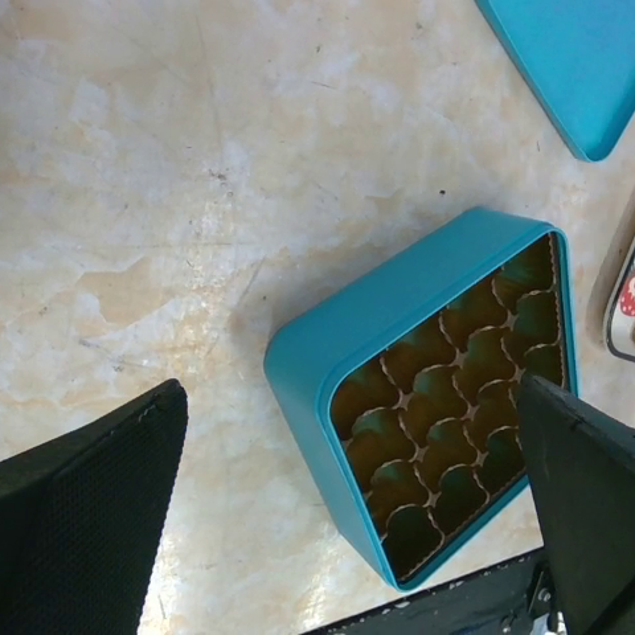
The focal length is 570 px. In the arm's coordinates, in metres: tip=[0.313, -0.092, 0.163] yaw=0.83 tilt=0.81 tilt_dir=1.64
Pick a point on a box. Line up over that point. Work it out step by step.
Box: pixel (398, 364)
Where the gripper would land: (164, 276)
Error right in the picture ≈ 0.107 m
Error up in the picture ≈ -0.055 m
Picture right, in the arm's axes = (cos(yaw), sin(yaw)) = (cos(0.83), sin(0.83)) = (0.675, 0.738)
Picture up, in the arm's axes = (-sin(yaw), cos(yaw)) = (-0.738, 0.675)
Move = error right × picture right + error up × picture up = 0.107 × (0.675, 0.738) + (-0.055) × (-0.738, 0.675) = (0.113, 0.042) m
Goal = tip + move = (0.313, -0.092) + (0.113, 0.042) = (0.426, -0.050) m
Length of the move = √(0.113² + 0.042²) = 0.121 m
Lined up before the move (within 0.02 m)? 0.121 ≥ 0.02, so no
